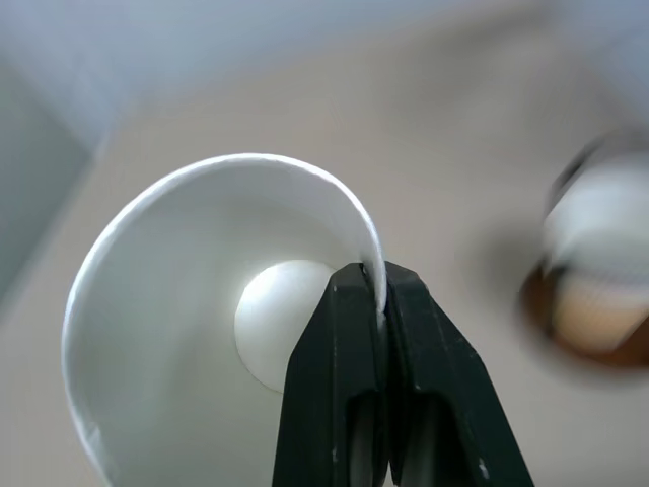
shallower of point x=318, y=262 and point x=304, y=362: Point x=304, y=362.
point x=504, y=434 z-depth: 0.057 m.
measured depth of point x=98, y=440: 0.073 m.
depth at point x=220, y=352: 0.129 m.
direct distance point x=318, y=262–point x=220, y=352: 0.043 m.
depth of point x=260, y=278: 0.138 m.
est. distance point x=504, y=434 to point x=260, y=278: 0.096 m.
